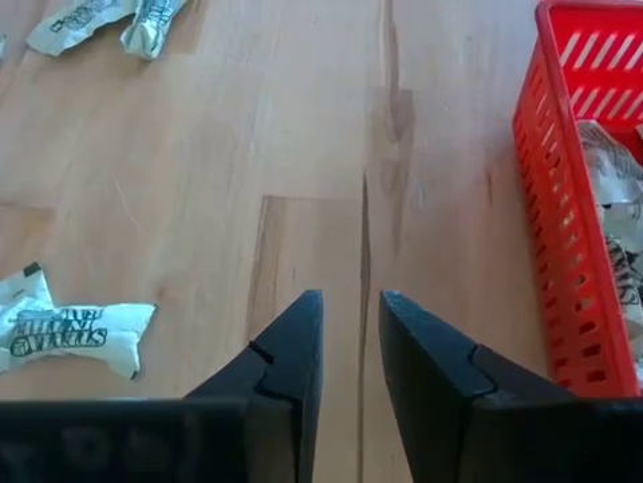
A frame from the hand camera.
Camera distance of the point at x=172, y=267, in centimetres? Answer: 17.5 cm
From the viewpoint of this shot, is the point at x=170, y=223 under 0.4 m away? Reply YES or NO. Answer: YES
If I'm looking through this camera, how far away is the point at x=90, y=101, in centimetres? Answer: 20.7 cm
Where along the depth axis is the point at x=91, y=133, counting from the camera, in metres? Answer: 0.200 m
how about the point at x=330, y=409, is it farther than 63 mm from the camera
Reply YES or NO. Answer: YES
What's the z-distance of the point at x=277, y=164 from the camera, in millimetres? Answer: 195 mm
